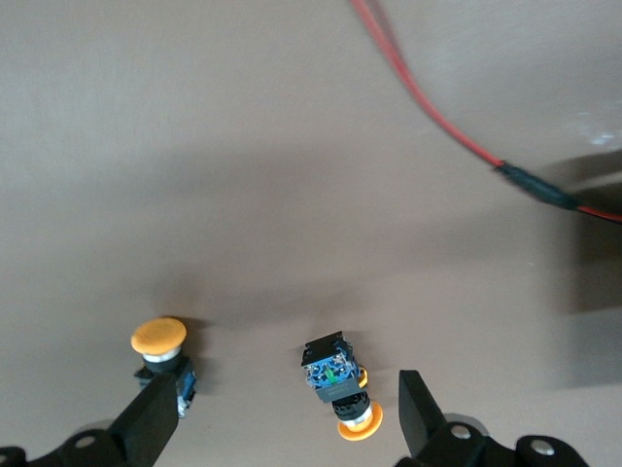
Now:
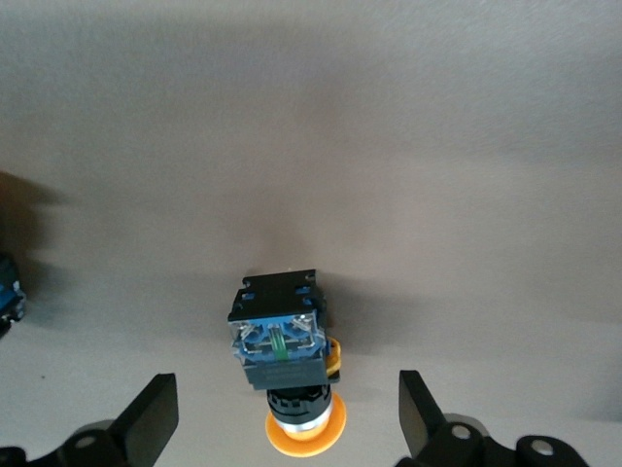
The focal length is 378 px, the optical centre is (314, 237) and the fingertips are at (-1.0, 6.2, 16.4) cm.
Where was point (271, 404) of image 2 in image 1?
[335, 410]
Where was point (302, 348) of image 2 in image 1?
[342, 373]
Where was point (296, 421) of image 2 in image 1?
[351, 418]
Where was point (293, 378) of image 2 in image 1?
[342, 392]
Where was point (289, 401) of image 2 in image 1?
[344, 406]
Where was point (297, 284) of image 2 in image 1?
[333, 340]
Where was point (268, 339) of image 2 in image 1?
[323, 371]
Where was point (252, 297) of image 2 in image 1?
[311, 352]
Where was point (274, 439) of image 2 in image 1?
[342, 432]
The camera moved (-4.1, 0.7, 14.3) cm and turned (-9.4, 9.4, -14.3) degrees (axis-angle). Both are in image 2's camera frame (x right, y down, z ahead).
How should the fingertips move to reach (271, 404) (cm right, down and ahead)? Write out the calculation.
In image 1: (335, 410)
Lens distortion: small
With the camera's turn undone = (335, 410) rotated by (9.4, -9.4, 14.3) degrees = (240, 334)
Parallax in y = 334 - 404 = -70 px
Pixels from centre = 334 - 237 = 97 px
Depth = (focal length * move down - pixels from centre * move ahead) / parallax = (378 * 0.7 - 97 * 14.3) / (-70) = (264.6 - 1387.1) / (-70) = -1122.5 / (-70) = 16.0 cm
Right of the camera = (x - centre x) * depth / focal length = (271 - 314) * 16.0 / 378 = -1.8 cm
Down from the camera = (y - centre y) * depth / focal length = (404 - 237) * 16.0 / 378 = 7.1 cm
From the fingertips = (right, down, depth) - fingertips = (-1.8, 7.1, 16.0) - (-1.0, 6.2, 16.4) = (-0.8, 0.9, -0.4) cm
Between the fingers? yes
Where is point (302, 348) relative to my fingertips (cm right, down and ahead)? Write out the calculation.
In image 1: (342, 373)
Lens distortion: small
With the camera's turn undone = (342, 373) rotated by (9.4, -9.4, 14.3) degrees = (255, 303)
Parallax in x = 255 - 302 = -47 px
Pixels from centre = 255 - 314 = -59 px
Depth = (focal length * move right - pixels from centre * move ahead) / parallax = (378 * (-4.1) - (-59) * 14.3) / (-47) = (-1549.8 - (-843.7)) / (-47) = -706.1 / (-47) = 15.0 cm
Right of the camera = (x - centre x) * depth / focal length = (302 - 314) * 15.0 / 378 = -0.5 cm
Down from the camera = (y - centre y) * depth / focal length = (348 - 237) * 15.0 / 378 = 4.4 cm
From the fingertips = (right, down, depth) - fingertips = (-0.5, 4.4, 15.0) - (-1.0, 6.2, 16.4) = (0.5, -1.8, -1.4) cm
Between the fingers? no
